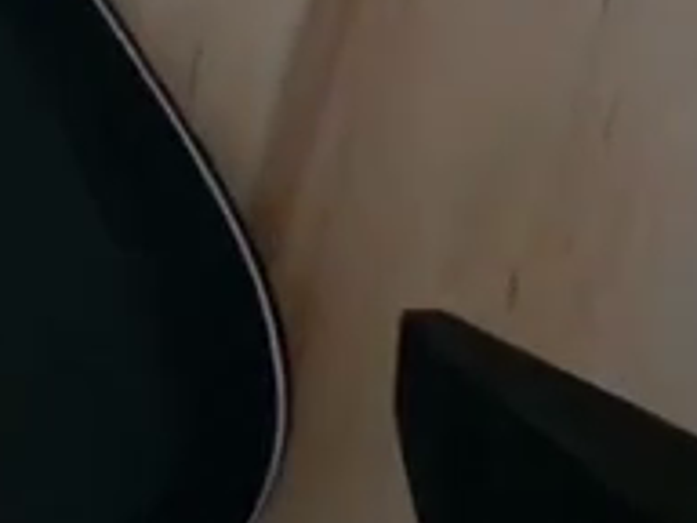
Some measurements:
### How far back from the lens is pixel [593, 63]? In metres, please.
Approx. 0.146 m

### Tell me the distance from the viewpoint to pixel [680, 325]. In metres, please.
Approx. 0.146 m

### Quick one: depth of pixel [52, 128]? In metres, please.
Approx. 0.147 m

